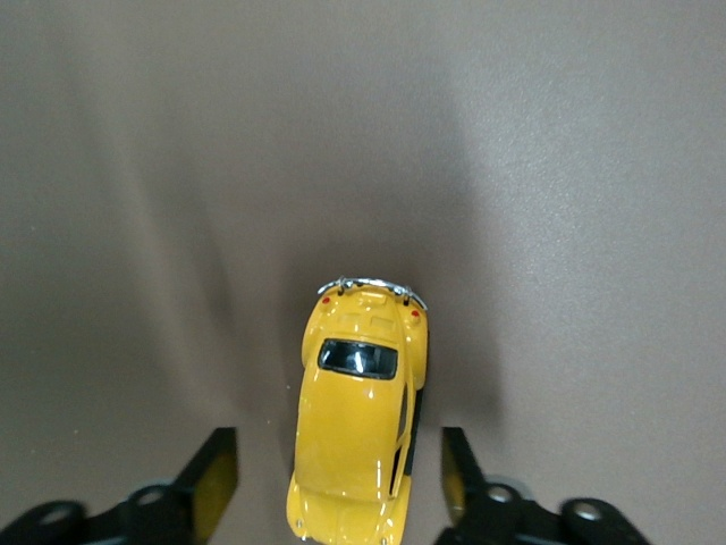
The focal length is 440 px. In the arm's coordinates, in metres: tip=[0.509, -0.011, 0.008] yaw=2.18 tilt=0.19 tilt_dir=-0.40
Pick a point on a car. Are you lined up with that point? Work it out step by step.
Car: pixel (357, 409)
Spot straight below the gripper: (338, 443)
Gap right in the picture: about 0.011 m
Gap up in the picture: about 0.024 m
Picture right, in the arm's axes = (cos(yaw), sin(yaw)) = (cos(2.18), sin(2.18)) = (-0.572, 0.820)
Picture up, in the arm's axes = (-sin(yaw), cos(yaw)) = (-0.820, -0.572)
Move = gap right * picture right + gap up * picture up = 0.011 * (-0.572, 0.820) + 0.024 * (-0.820, -0.572) = (-0.026, -0.005) m
Target = tip + move = (0.509, -0.011) + (-0.026, -0.005) = (0.483, -0.016) m
Length of the move = sqrt((-0.026)^2 + (-0.005)^2) = 0.026 m
Lined up (within 0.02 m)? 0.026 >= 0.02, so no
